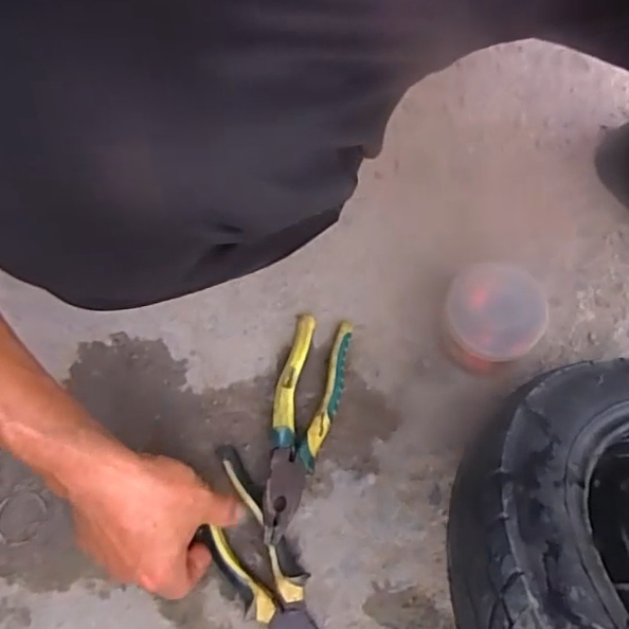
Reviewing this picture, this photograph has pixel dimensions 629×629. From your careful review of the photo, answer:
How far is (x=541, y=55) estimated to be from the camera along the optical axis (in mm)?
672

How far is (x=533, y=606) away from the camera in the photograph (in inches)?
11.11

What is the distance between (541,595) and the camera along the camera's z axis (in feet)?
0.94

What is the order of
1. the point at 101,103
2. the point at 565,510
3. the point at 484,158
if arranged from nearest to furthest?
the point at 101,103
the point at 565,510
the point at 484,158

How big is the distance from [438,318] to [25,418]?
1.161 ft

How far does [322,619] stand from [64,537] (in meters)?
0.22

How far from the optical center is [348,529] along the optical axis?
49.6cm

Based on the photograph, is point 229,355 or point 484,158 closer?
point 229,355

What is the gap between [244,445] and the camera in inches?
20.66

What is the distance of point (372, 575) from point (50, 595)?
258mm

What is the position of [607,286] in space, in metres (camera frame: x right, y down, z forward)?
(0.283, -0.027, 0.573)

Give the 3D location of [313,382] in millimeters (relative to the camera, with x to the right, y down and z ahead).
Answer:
(1, 62, 546)

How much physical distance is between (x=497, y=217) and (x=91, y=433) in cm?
43.4

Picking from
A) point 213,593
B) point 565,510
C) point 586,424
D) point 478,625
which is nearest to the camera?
point 478,625

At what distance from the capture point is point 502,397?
533 millimetres

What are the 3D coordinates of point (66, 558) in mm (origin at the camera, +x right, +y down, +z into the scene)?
(-201, 199, 499)

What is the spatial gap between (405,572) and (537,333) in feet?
0.73

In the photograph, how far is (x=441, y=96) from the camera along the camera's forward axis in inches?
25.94

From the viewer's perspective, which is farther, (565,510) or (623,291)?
(623,291)

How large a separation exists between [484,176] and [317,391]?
28.9 centimetres

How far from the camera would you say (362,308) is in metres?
0.56

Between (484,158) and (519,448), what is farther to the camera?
(484,158)

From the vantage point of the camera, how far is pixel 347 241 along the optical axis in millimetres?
587
